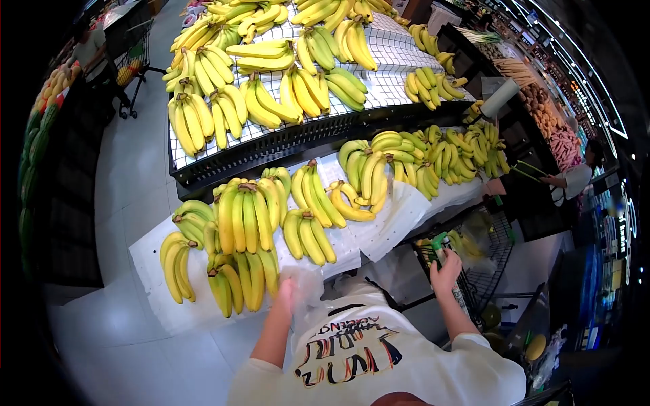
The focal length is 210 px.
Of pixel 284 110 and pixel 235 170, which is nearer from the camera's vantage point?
pixel 284 110

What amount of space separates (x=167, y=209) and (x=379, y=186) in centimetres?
184.7

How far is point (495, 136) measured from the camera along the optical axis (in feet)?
3.287

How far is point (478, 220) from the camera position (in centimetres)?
111.5

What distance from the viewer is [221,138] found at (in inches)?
20.57

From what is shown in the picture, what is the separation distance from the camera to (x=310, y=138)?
73.6cm

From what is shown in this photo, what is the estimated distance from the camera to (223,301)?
22.80 inches

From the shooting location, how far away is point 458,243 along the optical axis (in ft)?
3.777

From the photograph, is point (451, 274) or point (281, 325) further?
point (451, 274)

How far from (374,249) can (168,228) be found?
878 millimetres

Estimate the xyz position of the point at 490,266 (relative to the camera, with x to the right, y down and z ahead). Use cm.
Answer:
(88.6, 35.7, 92.5)

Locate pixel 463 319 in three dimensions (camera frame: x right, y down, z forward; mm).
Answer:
(343, 311, 425)

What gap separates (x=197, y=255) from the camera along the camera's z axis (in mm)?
657

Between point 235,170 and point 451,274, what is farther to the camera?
point 235,170

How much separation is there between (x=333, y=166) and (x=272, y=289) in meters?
0.551

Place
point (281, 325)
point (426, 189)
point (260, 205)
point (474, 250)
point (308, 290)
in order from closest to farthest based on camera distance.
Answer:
1. point (281, 325)
2. point (308, 290)
3. point (260, 205)
4. point (426, 189)
5. point (474, 250)

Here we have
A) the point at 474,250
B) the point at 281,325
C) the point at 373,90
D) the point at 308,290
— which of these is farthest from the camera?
the point at 474,250

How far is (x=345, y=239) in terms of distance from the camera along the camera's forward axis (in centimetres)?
81.0

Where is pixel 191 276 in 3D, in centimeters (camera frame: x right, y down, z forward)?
(-56.2, 27.6, 62.7)

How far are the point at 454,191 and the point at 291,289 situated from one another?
0.961m

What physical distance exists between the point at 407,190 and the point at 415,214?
108mm

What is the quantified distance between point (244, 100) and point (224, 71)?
0.135 meters

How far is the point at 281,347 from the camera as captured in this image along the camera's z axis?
433 millimetres
